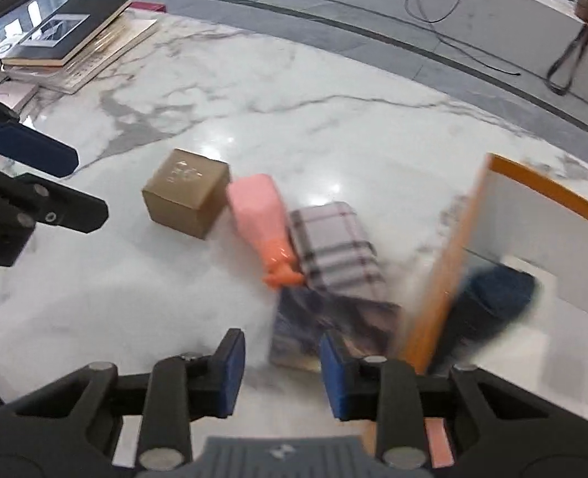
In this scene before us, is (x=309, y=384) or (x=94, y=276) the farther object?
(x=94, y=276)

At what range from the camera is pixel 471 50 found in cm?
143.3

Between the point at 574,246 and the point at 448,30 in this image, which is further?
the point at 448,30

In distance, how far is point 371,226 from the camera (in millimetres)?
379

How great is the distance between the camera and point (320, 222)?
1.154ft

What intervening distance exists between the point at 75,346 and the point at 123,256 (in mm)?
93

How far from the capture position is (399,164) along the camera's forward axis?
1.404 feet

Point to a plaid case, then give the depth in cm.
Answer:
(335,250), 33.5 cm

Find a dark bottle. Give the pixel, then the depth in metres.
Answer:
[490,300], 0.181 metres

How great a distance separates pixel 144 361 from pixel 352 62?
0.47m

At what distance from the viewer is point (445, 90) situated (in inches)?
49.02

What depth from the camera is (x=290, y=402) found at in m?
0.28

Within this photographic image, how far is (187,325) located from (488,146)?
0.39 m

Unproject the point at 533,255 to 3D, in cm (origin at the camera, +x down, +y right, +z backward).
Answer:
(1.4, 20.5, -31.2)

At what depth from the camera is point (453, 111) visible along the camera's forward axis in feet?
1.62

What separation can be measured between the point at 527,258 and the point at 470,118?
0.790 ft

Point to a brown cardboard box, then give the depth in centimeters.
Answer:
[186, 191], 34.0 centimeters

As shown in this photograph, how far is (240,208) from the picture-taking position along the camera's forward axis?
33.4 centimetres

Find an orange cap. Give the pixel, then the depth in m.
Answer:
(277,254), 0.322 m

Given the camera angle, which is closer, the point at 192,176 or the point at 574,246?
the point at 574,246

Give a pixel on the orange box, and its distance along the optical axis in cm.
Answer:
(450, 278), 21.4 cm

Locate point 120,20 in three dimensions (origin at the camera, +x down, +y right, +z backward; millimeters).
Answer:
(-360, -283, -572)
